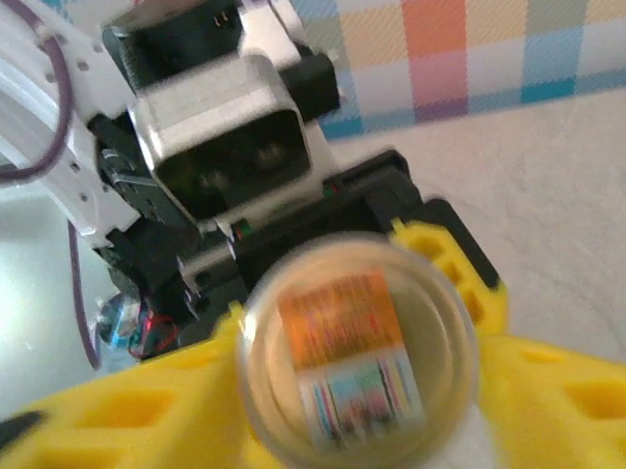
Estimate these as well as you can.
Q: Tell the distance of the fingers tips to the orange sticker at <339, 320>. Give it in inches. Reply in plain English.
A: The distance separating the orange sticker at <339, 320> from the fingertips is 0.7 in.
